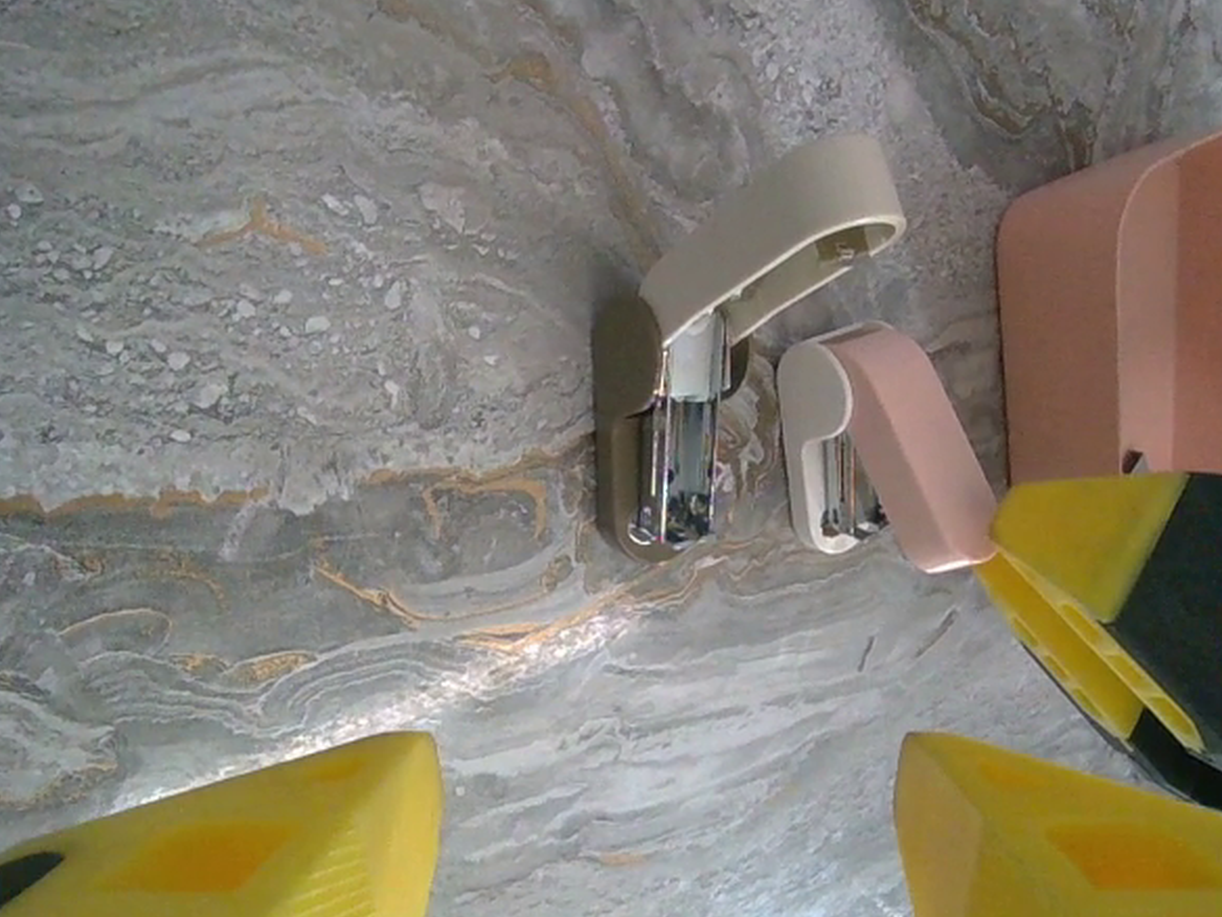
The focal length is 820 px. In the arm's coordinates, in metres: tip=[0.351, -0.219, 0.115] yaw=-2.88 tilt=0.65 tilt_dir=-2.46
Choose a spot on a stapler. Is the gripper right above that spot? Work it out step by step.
Stapler: pixel (817, 212)
Where the gripper would land: (400, 559)
Error right in the picture ≈ 0.050 m
Error up in the picture ≈ 0.067 m
Picture right, in the arm's axes = (cos(yaw), sin(yaw)) = (cos(-2.88), sin(-2.88)) = (-0.966, -0.259)
Picture up, in the arm's axes = (-sin(yaw), cos(yaw)) = (0.259, -0.966)
Move = error right × picture right + error up × picture up = 0.050 × (-0.966, -0.259) + 0.067 × (0.259, -0.966) = (-0.031, -0.078) m
Goal = tip + move = (0.351, -0.219) + (-0.031, -0.078) = (0.320, -0.297) m
Distance to move = √((-0.031)² + (-0.078)²) = 0.084 m
Lined up (within 0.02 m)? 0.084 ≥ 0.02, so no
